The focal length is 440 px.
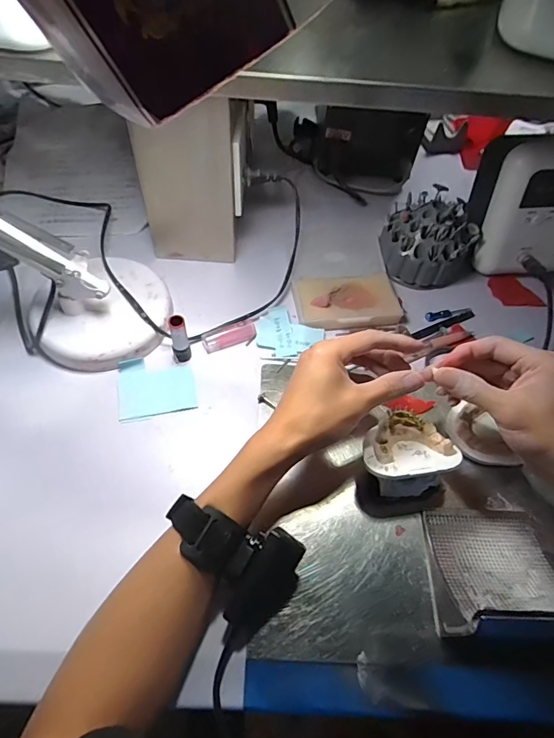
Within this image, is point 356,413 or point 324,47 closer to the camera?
point 356,413

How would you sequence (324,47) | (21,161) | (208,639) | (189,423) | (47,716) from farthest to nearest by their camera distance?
(21,161)
(324,47)
(189,423)
(208,639)
(47,716)

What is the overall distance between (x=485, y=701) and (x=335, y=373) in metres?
0.29

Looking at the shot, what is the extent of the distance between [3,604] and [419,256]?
0.52 meters

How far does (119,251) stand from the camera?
1.805 ft

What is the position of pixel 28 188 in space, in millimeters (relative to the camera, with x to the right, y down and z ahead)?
(-334, -243, 590)

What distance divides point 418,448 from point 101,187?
0.54m

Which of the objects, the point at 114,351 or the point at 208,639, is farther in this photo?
the point at 114,351

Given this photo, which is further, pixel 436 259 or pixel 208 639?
pixel 436 259

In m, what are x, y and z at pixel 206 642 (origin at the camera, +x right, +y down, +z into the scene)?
(-0.053, 0.207, 0.331)

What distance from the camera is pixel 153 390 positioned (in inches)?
17.63

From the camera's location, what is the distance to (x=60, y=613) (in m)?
0.34

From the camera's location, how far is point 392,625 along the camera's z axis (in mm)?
346

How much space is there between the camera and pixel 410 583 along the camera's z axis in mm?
362

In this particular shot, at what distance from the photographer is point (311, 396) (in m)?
0.33

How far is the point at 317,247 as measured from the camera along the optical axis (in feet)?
1.80

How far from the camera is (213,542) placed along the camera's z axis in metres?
0.30

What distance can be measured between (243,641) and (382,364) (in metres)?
0.25

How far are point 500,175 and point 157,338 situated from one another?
1.348ft

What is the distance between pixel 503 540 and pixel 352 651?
159 millimetres

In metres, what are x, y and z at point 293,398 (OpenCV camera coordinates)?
(0.013, 0.022, 0.332)

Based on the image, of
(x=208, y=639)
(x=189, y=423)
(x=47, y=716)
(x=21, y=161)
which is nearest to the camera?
(x=47, y=716)

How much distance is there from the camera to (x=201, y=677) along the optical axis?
1.062 feet
